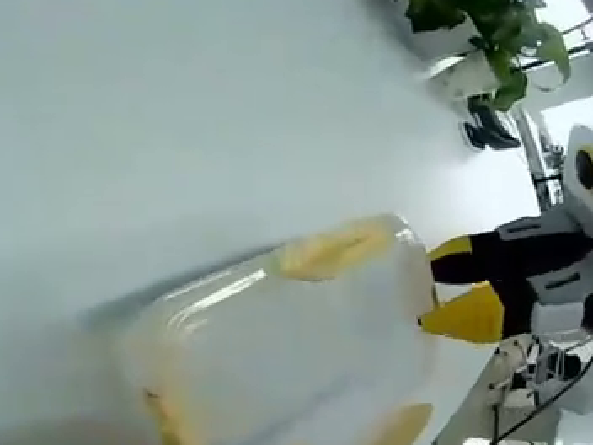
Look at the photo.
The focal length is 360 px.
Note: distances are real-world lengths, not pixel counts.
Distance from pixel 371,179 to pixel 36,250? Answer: 26.9 cm
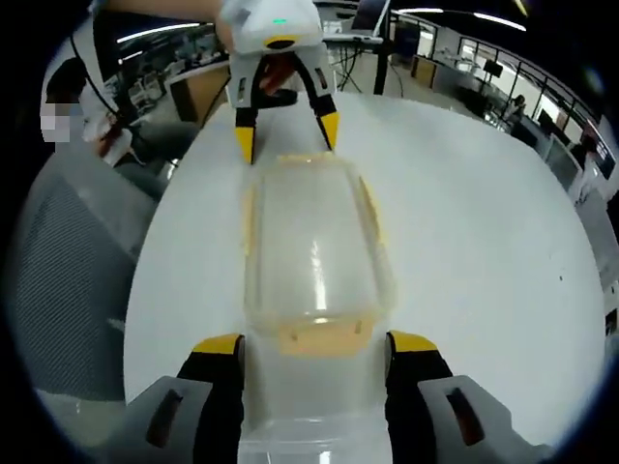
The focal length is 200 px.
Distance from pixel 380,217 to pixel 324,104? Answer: 13.3 cm
